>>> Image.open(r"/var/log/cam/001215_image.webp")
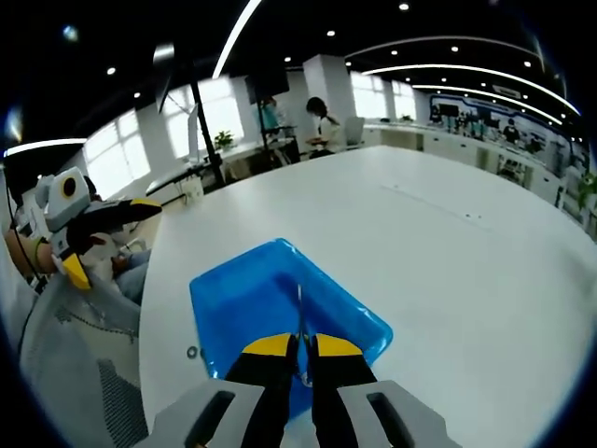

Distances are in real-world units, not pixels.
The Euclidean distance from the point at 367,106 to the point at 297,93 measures 193.0 centimetres.
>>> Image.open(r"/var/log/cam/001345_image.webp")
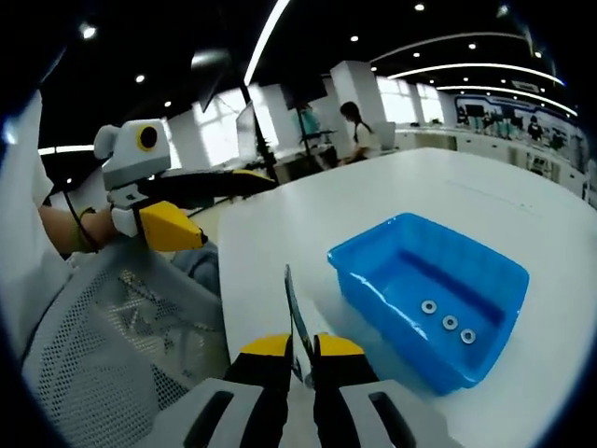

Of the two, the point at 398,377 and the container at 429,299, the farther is the container at 429,299.
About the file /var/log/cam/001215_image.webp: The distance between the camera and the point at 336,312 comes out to 16.2 centimetres.
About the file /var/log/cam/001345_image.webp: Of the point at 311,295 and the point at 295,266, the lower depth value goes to the point at 311,295.
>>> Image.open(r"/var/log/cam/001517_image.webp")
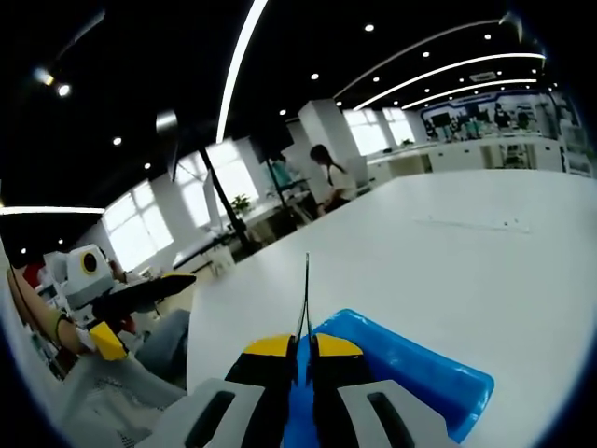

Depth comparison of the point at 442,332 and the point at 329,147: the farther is the point at 329,147.
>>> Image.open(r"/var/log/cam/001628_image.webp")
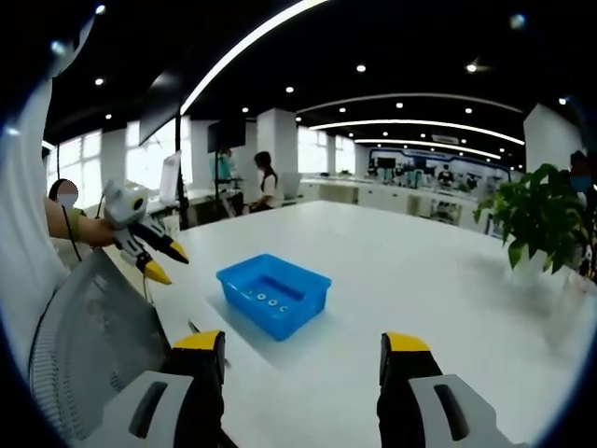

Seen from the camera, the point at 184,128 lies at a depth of 320.3 centimetres.
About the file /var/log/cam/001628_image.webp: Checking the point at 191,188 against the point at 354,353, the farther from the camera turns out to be the point at 191,188.
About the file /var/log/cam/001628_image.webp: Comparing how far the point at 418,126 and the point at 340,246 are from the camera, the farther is the point at 418,126.
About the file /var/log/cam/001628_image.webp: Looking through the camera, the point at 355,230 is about 74.0 centimetres away.
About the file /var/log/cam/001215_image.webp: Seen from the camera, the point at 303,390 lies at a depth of 12.7 centimetres.
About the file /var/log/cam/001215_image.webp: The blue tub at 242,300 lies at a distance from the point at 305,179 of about 45.3 centimetres.
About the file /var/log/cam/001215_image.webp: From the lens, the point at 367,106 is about 412.9 centimetres away.
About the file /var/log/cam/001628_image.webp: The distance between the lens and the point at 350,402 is 15.5 centimetres.
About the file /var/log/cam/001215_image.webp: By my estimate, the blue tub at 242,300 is 22.0 centimetres from the camera.
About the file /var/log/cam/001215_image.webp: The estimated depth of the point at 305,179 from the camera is 58.6 centimetres.
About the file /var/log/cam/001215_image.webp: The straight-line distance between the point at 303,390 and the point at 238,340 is 8.5 centimetres.
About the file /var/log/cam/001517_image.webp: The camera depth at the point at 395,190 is 76.9 centimetres.
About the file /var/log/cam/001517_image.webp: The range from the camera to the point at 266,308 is 34.8 centimetres.
